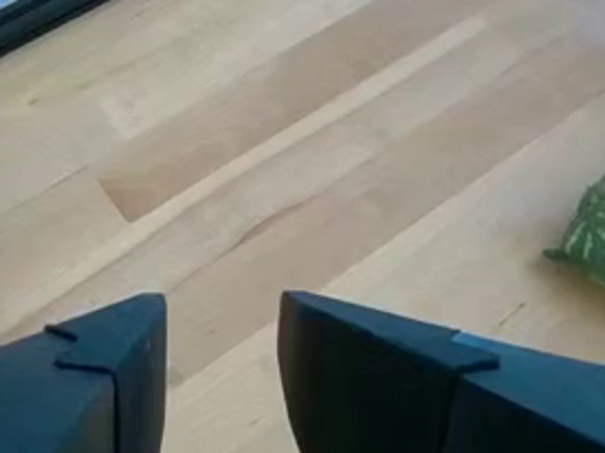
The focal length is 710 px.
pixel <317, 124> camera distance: 18.4 in
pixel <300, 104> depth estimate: 18.5 in
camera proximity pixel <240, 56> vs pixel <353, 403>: Pixel <353, 403>
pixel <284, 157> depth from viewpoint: 17.8 in
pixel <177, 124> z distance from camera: 17.5 in
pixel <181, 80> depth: 18.0 in
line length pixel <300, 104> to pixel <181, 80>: 3.1 in
